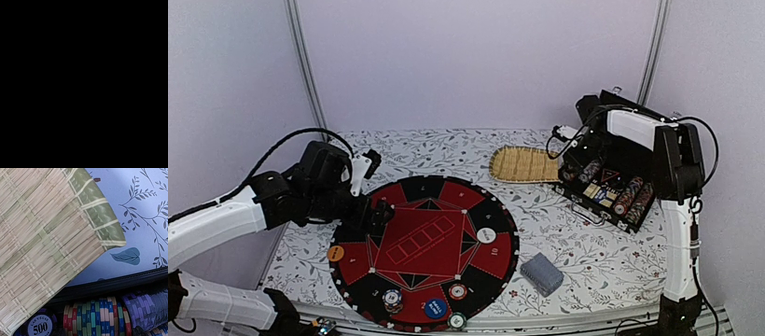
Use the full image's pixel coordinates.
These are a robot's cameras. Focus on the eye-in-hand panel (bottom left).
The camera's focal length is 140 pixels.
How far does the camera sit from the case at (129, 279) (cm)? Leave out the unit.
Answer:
11.5
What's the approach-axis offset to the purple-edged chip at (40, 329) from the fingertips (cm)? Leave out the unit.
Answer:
0.8
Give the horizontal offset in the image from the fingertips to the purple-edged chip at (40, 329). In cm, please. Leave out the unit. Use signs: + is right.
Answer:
-5.1
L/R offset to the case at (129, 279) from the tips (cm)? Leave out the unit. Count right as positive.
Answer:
2.6
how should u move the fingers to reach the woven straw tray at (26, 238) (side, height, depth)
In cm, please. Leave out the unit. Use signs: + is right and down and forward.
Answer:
-5.5, -6.2, 3.3
